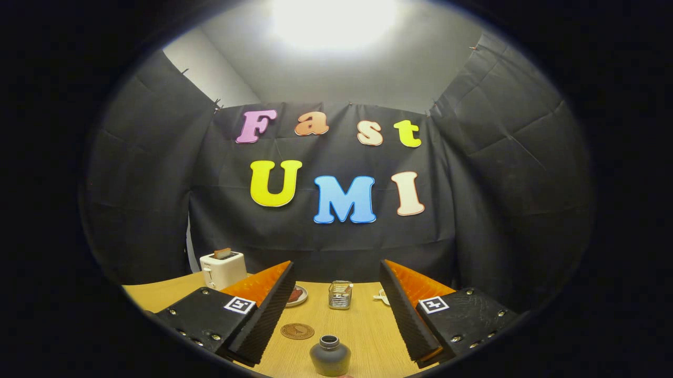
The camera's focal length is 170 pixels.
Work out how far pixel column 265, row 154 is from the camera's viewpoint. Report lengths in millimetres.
1042 millimetres.
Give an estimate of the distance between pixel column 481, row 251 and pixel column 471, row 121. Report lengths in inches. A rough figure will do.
30 inches.
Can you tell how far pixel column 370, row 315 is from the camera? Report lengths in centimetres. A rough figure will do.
42 centimetres.
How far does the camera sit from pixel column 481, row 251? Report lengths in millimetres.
530 millimetres.
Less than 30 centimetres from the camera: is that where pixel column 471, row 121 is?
No.
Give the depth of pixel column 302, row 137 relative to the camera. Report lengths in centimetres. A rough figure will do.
107 centimetres.
